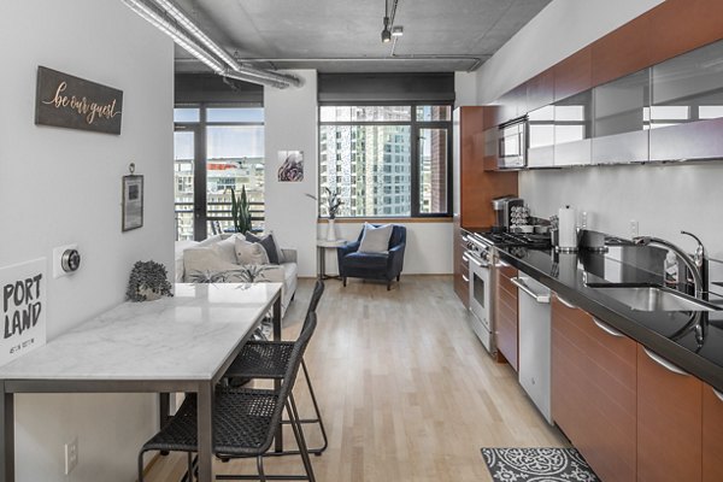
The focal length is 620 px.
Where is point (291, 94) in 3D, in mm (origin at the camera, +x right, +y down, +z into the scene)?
(-993, -2062, 8758)

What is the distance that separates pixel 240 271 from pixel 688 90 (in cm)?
435

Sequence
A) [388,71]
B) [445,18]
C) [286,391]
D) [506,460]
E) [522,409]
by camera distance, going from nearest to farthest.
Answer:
[286,391] < [506,460] < [522,409] < [445,18] < [388,71]

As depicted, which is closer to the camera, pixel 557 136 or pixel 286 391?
pixel 286 391

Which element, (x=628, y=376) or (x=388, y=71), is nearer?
(x=628, y=376)

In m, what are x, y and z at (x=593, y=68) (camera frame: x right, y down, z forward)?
(1.31, -0.97, 3.50)

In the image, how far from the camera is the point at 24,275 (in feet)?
6.77

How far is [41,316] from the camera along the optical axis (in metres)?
2.18

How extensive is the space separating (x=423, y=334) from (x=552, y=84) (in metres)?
2.65

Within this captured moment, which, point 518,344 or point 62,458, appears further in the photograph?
point 518,344

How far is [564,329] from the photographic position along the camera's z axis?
3.14 meters

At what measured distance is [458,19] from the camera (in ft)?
19.9

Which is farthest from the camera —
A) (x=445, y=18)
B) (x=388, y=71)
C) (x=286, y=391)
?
(x=388, y=71)

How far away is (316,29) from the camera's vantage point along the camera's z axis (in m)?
6.41

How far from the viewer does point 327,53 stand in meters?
7.62

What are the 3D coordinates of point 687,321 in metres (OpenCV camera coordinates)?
(1.15, 0.28, 2.20)

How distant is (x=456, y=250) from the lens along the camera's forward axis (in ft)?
25.1

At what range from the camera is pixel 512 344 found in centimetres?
435

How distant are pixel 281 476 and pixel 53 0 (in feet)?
7.20

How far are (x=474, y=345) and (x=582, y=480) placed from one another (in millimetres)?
2496

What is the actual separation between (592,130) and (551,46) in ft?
7.32

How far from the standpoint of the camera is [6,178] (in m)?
1.98

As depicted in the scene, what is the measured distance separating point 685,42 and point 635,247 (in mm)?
1555
